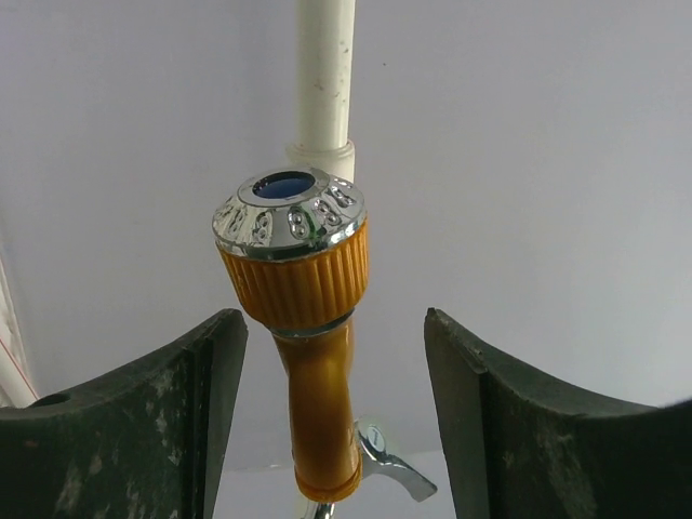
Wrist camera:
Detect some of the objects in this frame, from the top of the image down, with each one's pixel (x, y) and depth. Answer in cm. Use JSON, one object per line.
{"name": "white pipe", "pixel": [324, 27], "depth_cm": 16.4}
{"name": "white pipe", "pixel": [16, 386], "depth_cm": 55.3}

